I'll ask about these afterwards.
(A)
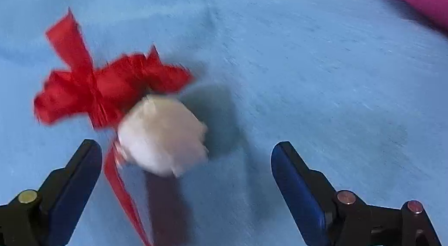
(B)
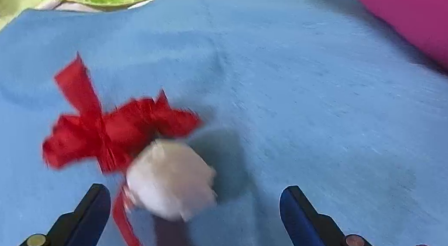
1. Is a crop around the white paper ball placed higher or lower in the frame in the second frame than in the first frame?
lower
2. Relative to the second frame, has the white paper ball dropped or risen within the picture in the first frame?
risen
